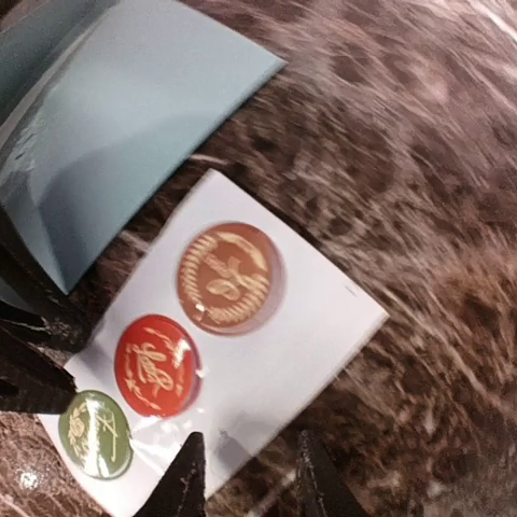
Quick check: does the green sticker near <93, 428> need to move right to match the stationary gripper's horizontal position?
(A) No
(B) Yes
B
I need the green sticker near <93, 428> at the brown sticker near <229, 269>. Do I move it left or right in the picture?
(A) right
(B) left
A
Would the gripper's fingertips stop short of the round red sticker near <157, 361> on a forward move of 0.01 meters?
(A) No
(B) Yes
B
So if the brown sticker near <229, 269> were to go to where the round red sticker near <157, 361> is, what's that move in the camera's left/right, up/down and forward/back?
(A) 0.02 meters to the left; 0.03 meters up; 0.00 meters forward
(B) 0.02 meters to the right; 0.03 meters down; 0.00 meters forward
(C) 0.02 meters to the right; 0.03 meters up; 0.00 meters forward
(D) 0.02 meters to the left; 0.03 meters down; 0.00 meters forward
D
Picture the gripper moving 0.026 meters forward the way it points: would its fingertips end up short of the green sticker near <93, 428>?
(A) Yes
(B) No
B
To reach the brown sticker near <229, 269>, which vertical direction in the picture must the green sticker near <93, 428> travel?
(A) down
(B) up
B
